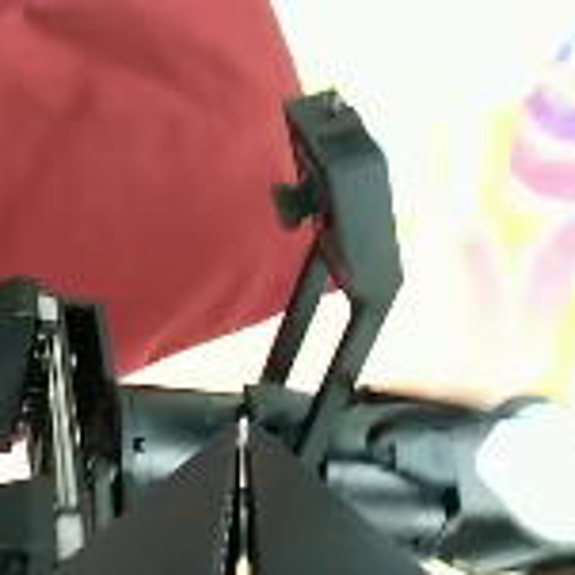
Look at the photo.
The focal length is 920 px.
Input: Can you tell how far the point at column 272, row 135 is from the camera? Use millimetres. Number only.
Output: 486
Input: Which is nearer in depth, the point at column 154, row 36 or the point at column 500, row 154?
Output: point at column 154, row 36
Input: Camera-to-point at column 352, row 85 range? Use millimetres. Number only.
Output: 525
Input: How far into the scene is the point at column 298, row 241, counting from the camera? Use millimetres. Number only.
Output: 495
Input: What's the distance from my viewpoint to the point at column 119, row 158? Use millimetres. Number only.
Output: 441
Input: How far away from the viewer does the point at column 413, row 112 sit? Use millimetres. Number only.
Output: 547
